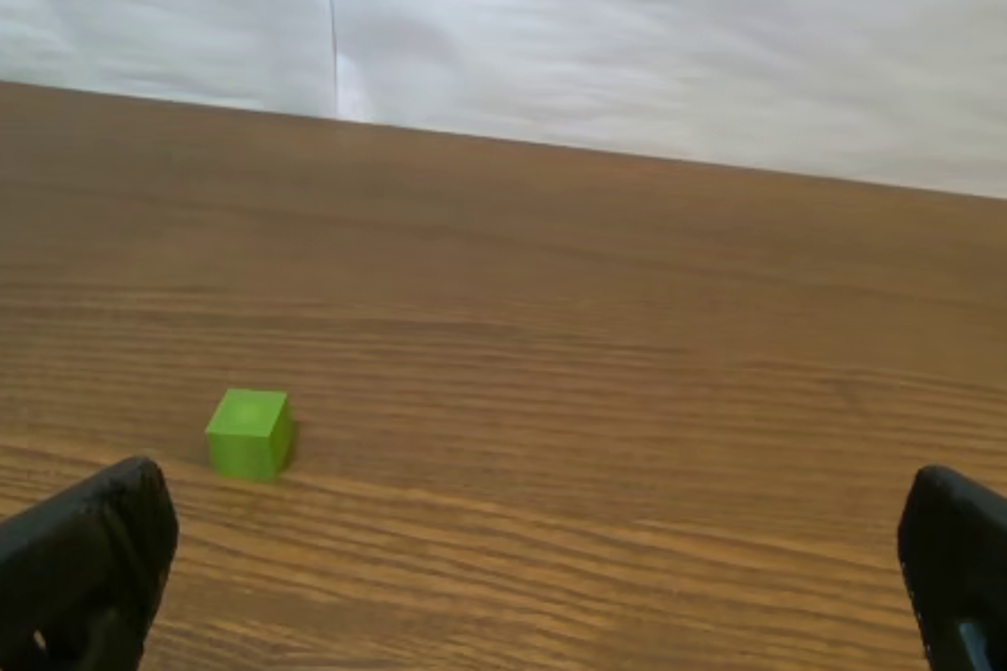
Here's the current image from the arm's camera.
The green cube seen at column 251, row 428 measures 3.5 centimeters across.
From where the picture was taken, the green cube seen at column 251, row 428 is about 30.8 centimeters away.
